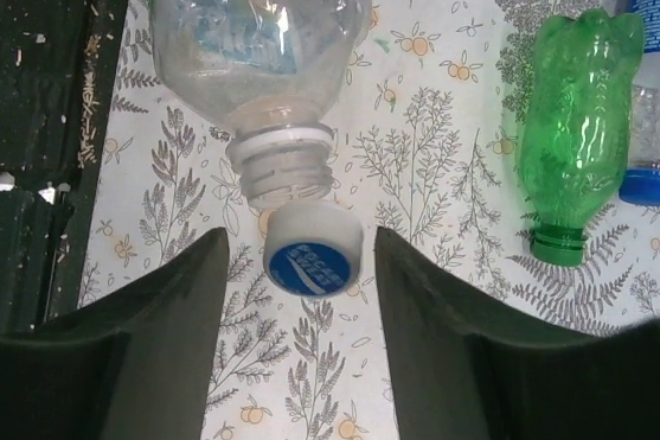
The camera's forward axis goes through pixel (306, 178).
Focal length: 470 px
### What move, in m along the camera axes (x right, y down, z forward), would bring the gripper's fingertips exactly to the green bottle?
(0.166, -0.041, 0.133)

